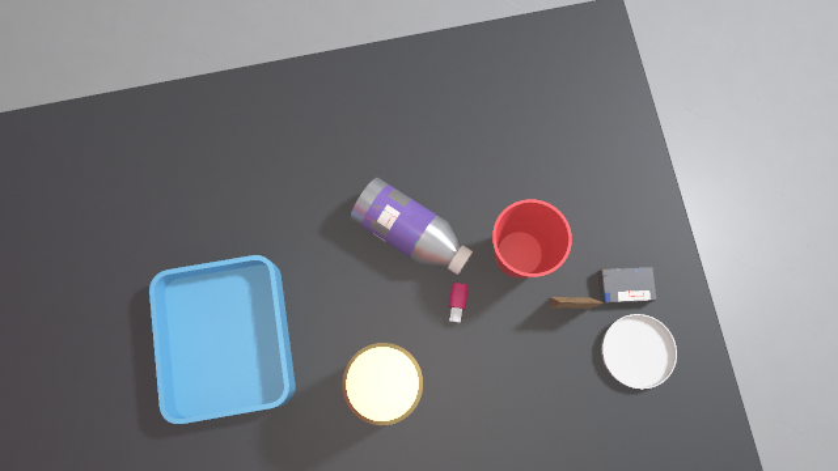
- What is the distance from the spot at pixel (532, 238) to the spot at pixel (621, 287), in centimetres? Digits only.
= 10.8
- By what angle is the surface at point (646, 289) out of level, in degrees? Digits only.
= 0
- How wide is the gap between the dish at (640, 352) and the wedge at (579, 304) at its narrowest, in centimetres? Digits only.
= 2.6
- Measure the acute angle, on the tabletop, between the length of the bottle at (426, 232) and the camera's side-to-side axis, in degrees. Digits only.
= 33
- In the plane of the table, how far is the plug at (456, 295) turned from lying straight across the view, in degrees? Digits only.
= 81
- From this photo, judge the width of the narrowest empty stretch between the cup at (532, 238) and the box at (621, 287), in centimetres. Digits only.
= 5.8
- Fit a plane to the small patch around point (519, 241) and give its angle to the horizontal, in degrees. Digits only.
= 0
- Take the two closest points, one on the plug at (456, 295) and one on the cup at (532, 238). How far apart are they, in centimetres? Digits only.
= 4.0
